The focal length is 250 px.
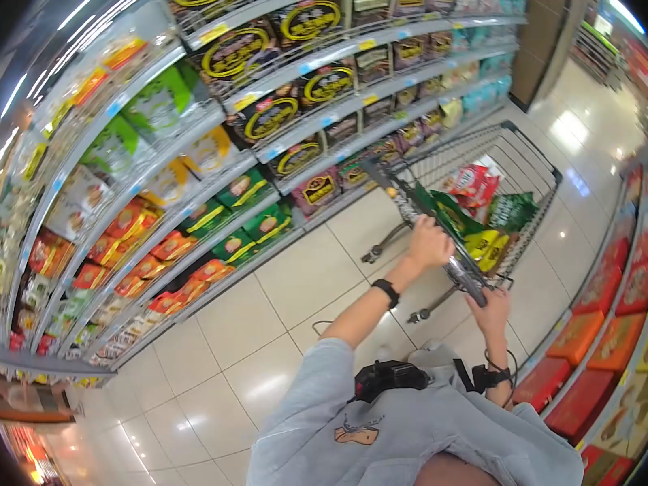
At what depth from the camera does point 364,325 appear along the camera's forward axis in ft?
1.42

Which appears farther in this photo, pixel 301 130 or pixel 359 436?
pixel 301 130

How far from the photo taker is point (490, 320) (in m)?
0.43

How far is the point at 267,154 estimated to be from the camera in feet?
3.37

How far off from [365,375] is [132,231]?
113.6cm

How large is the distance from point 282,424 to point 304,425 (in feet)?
0.08

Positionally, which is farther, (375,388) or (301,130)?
(301,130)

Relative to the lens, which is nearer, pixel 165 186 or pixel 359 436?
pixel 359 436

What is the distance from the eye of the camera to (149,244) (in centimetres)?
104.2

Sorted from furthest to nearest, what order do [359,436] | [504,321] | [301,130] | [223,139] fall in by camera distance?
[301,130], [223,139], [504,321], [359,436]

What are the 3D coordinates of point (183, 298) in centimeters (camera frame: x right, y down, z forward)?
(-93.1, 36.2, 143.3)

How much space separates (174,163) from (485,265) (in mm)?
1264

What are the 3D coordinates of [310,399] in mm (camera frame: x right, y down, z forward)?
(-17, 190, 260)

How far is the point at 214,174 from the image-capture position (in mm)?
998

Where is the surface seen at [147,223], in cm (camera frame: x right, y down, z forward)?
(-82.4, -9.5, 94.7)

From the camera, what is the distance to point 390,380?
0.53 metres

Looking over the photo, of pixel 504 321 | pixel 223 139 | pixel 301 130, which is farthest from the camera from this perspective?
pixel 301 130

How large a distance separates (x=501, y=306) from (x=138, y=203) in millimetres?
1315

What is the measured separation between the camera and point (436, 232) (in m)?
0.51

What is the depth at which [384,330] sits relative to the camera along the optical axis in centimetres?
141.8

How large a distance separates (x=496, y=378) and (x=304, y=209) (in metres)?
1.29

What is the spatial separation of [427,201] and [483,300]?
0.43m

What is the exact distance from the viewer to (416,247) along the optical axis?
1.686ft
